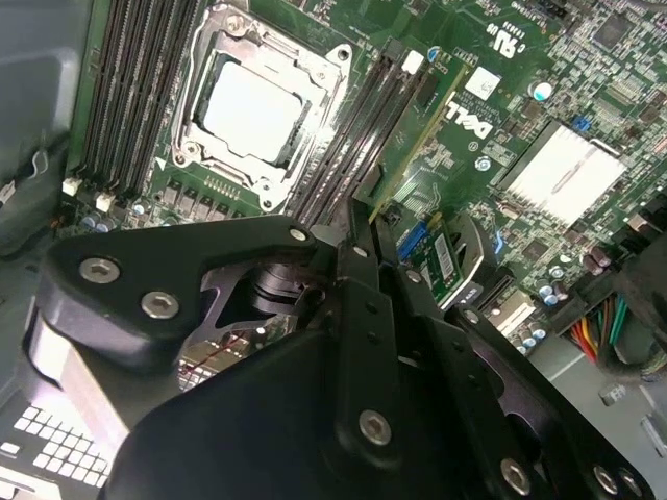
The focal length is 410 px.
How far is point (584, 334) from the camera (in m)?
0.238
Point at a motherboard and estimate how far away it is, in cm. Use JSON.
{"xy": [496, 125], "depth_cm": 21.2}
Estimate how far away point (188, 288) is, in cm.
7.7
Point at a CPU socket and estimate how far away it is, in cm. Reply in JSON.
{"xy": [257, 99], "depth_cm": 20.9}
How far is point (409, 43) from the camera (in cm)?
19.4
